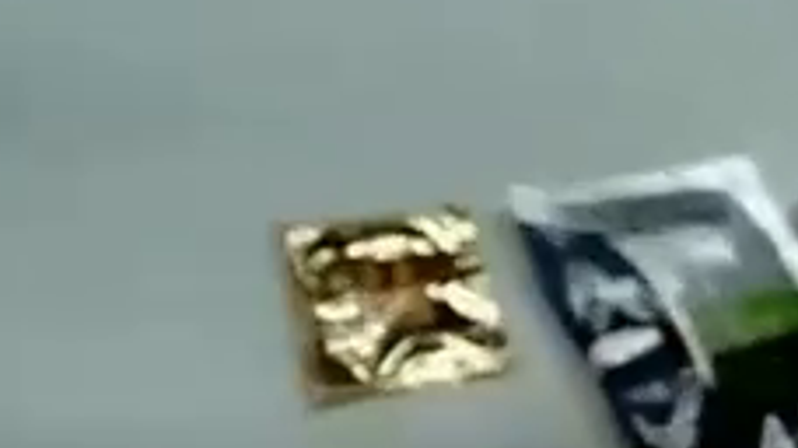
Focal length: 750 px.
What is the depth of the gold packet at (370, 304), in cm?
23.8
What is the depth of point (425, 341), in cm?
22.0
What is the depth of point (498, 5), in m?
0.339
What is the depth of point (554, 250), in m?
0.250
